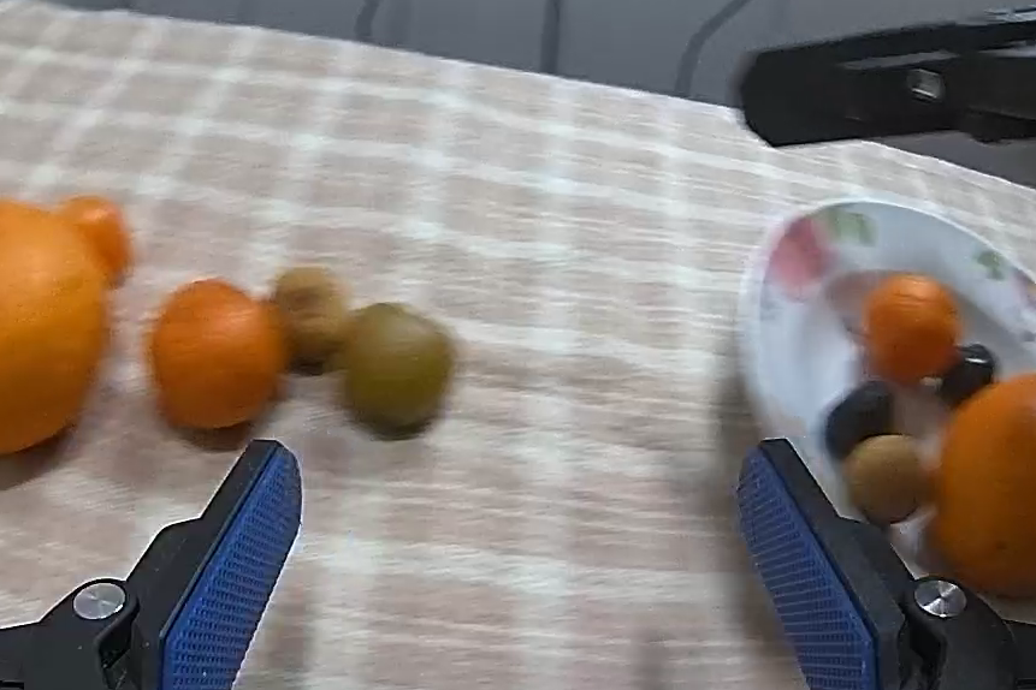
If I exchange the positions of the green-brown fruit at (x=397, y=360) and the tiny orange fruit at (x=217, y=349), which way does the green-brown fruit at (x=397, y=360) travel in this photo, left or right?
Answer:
left
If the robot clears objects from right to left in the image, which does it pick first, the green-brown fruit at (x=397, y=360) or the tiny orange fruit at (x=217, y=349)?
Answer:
the green-brown fruit
